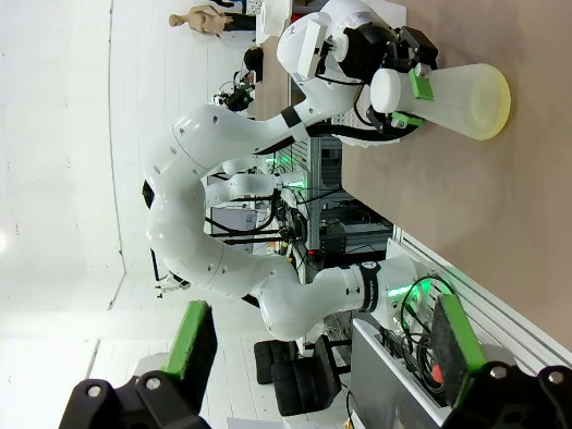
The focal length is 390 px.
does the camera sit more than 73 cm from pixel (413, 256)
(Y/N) Y
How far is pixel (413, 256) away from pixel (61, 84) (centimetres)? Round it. 391 cm
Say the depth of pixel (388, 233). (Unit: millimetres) 2330 mm
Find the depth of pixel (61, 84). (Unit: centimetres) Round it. 347 cm
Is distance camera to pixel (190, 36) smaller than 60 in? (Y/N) N
